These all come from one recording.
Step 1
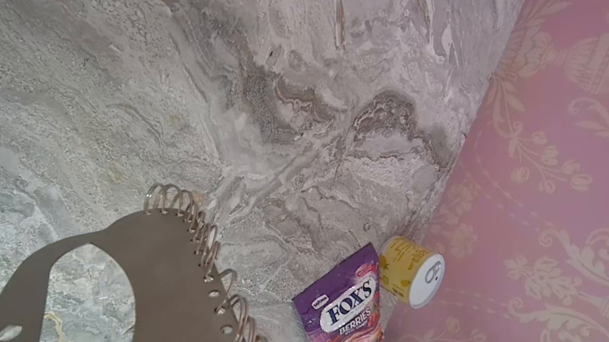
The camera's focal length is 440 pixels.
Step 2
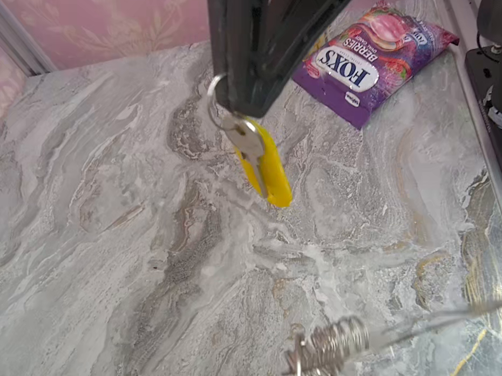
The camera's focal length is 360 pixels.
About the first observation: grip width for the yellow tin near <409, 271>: 9.0 centimetres
